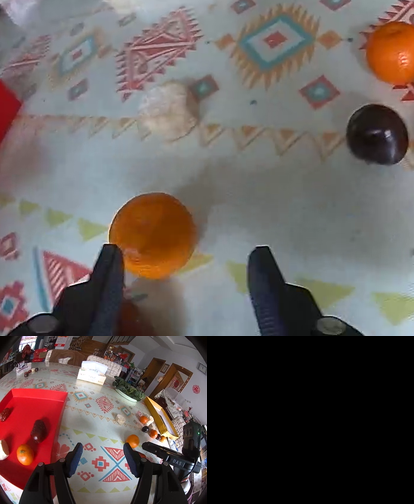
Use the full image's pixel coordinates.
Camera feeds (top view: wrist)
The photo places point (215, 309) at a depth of 0.142 m.
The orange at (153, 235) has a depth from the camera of 0.141 m.
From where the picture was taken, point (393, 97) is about 0.166 m away.
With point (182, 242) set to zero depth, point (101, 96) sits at 0.108 m.
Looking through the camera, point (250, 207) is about 0.163 m away.
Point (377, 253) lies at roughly 0.131 m from the camera.
